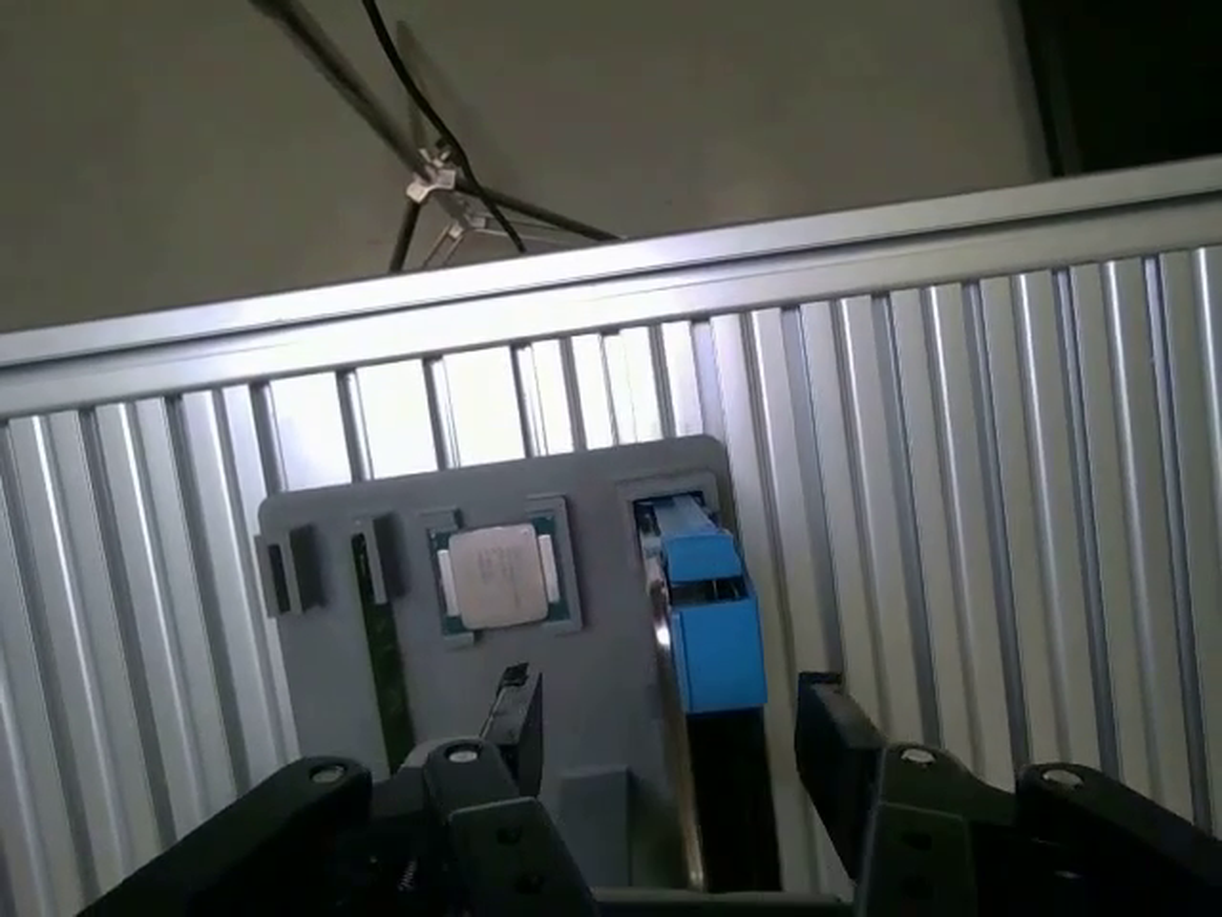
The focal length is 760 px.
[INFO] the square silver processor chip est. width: 1.6 inches
